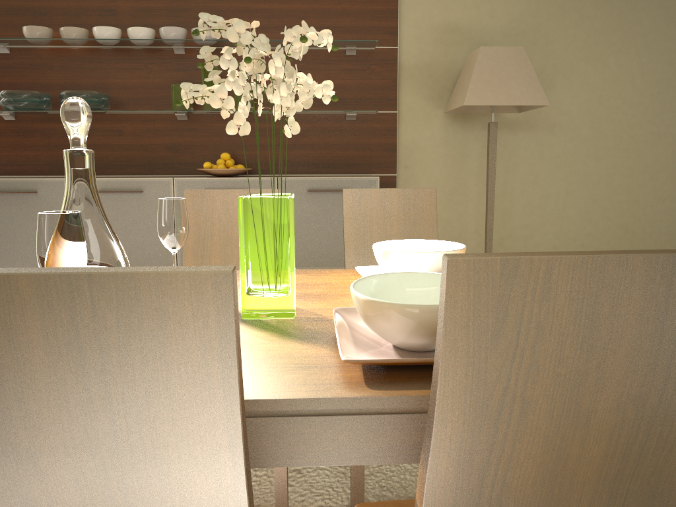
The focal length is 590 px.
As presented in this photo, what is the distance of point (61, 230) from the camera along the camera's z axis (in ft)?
3.00

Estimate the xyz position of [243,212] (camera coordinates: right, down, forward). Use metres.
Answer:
(-0.19, -0.08, 1.16)

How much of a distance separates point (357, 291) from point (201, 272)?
56cm

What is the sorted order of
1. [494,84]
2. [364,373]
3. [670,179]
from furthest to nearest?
[670,179]
[494,84]
[364,373]

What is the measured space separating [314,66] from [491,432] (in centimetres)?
345

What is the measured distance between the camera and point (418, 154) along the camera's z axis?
390 centimetres

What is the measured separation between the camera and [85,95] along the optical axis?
3.43 meters

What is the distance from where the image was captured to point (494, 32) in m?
3.81

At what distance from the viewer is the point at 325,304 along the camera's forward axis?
132 centimetres

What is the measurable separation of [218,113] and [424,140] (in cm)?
135

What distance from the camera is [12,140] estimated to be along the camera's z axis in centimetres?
373

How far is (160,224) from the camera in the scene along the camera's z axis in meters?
1.38

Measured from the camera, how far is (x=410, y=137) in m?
3.89

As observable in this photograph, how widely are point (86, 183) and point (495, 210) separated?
3.32 m

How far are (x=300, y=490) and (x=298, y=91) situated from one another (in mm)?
1405

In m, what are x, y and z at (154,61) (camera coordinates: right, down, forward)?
(-1.16, -1.22, 3.70)

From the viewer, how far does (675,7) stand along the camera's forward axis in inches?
151

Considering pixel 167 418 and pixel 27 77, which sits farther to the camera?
pixel 27 77

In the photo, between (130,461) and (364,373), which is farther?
(364,373)

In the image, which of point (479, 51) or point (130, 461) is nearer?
point (130, 461)

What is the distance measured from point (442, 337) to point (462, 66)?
11.8 ft

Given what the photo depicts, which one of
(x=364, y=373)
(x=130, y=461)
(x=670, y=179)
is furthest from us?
(x=670, y=179)

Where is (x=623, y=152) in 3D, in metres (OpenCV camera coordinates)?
(1.94, -0.68, 3.97)
